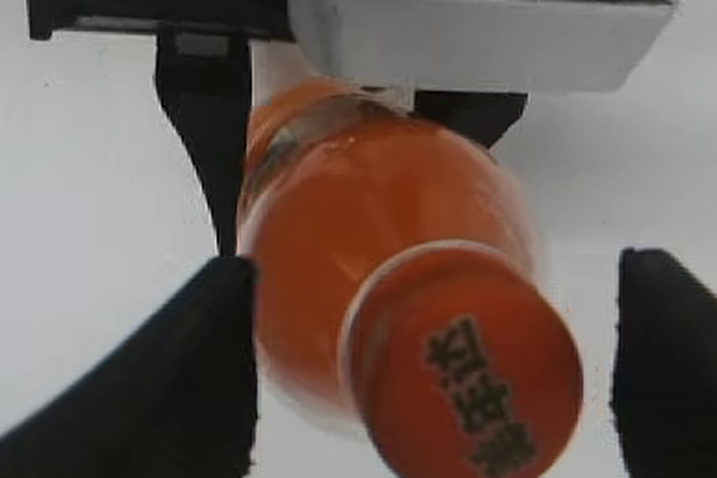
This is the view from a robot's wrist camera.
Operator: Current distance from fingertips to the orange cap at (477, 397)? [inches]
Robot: 0.4 in.
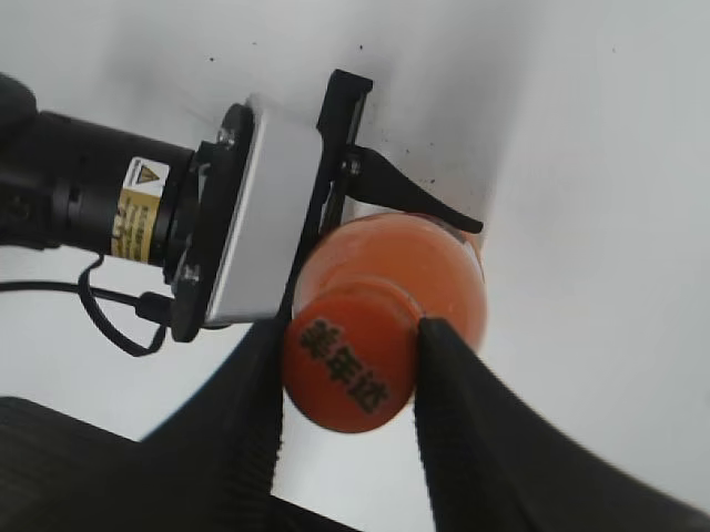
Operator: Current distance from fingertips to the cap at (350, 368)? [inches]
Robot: 0.5 in.
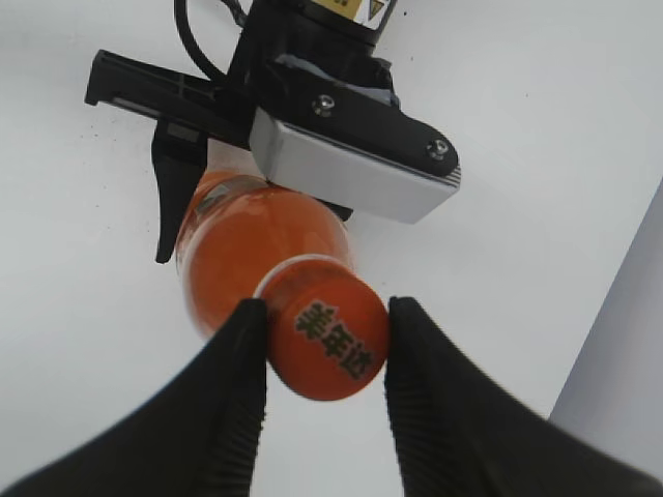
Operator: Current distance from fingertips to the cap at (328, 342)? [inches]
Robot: 0.5 in.
